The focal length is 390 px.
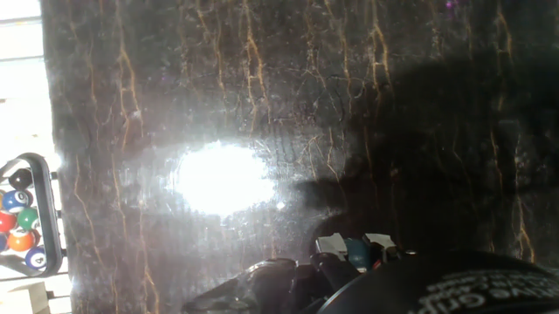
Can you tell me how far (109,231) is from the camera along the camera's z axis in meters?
0.459

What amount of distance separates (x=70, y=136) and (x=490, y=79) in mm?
496

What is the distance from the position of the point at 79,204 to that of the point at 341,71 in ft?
1.117

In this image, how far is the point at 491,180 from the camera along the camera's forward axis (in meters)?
0.471

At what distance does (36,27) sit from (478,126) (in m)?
0.530

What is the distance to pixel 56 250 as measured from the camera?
0.457 meters

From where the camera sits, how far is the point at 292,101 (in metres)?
0.462

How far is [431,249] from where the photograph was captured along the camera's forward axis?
0.468m

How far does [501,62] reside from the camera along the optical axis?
470 millimetres

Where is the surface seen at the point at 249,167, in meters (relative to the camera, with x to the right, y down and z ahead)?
(-0.042, 0.009, 0.462)

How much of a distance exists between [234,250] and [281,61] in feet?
0.749

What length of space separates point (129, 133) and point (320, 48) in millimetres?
243

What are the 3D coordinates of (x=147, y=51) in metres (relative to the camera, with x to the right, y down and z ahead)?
(-0.160, -0.126, 0.461)

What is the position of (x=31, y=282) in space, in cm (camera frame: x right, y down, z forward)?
(-28.9, 14.0, 45.2)

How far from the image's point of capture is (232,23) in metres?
0.462

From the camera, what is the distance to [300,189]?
46.3 cm

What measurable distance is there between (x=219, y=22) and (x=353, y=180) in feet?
0.796

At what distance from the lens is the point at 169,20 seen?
1.513ft
